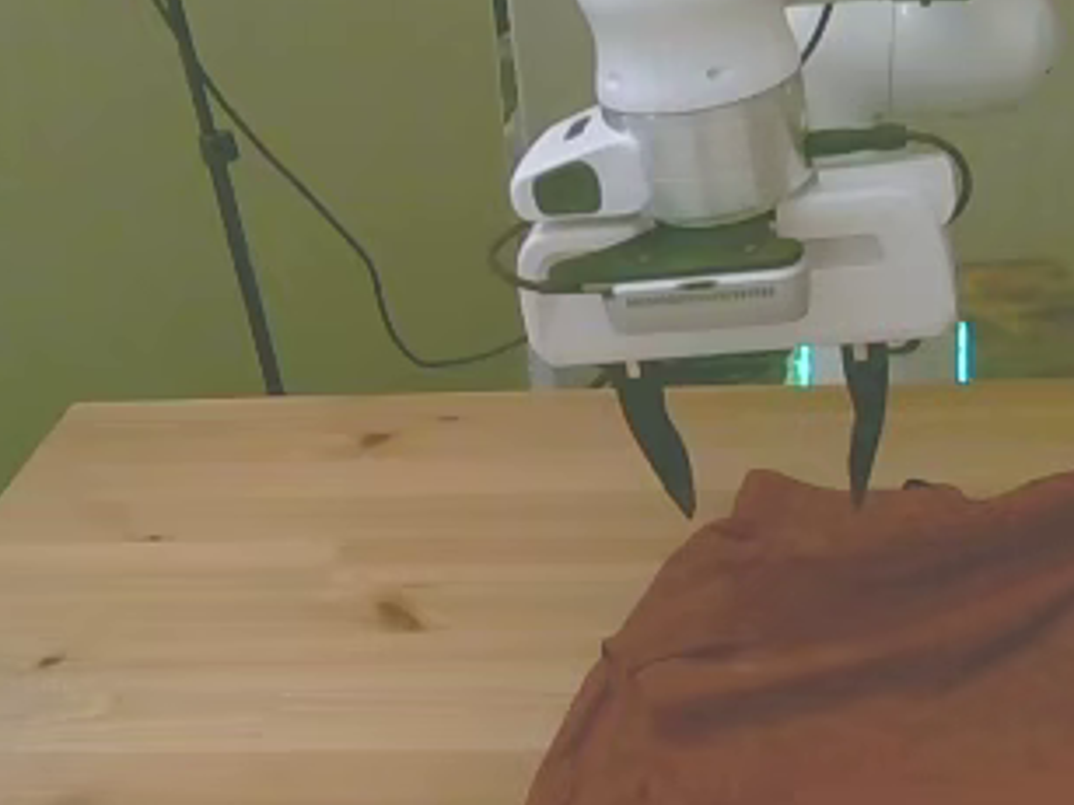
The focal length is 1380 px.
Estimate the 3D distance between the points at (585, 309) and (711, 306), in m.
0.059
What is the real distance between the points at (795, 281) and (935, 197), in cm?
7.0
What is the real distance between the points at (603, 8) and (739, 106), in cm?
6.5
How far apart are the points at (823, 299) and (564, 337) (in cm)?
12.3
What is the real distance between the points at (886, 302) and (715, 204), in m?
0.095
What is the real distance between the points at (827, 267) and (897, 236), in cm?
3.4
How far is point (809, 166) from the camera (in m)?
0.594
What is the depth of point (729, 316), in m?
0.630
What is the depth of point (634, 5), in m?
0.529
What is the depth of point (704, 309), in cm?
63.0
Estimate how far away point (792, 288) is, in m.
0.617
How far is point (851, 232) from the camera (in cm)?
60.0
